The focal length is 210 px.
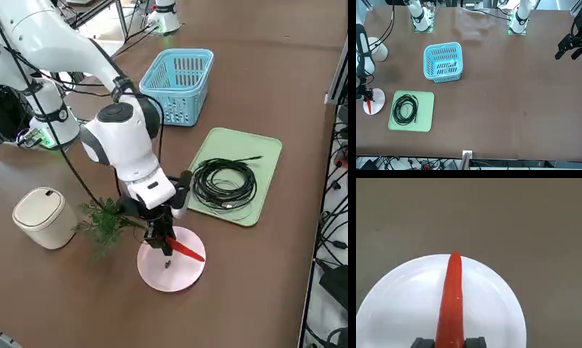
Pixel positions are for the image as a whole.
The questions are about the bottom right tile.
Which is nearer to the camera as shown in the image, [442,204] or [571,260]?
[442,204]

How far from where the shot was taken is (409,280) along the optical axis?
0.716ft

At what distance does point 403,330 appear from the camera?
21.3 cm

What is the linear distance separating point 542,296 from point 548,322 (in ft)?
0.111

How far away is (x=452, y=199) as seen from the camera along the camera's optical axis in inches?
10.04

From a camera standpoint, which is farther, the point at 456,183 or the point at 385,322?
the point at 456,183

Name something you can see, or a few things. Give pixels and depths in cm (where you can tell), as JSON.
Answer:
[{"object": "round pale pink plate", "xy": [390, 313], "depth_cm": 21.1}, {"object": "slim red-orange toy carrot", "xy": [451, 313]}]

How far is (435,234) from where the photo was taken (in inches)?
9.59

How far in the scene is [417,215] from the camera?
0.242m

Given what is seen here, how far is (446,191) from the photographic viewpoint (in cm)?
25.5

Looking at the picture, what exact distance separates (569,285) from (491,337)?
0.124 m

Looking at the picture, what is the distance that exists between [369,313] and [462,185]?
0.180 metres

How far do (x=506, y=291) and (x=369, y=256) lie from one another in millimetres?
155

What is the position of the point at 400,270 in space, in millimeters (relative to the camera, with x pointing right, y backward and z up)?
(-69, -211, -8)

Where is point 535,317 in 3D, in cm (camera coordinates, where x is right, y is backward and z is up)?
(8.1, -25.5, -6.7)

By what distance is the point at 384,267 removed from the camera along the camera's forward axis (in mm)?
225

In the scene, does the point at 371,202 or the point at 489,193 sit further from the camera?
the point at 489,193

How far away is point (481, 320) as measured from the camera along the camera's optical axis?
0.235 meters
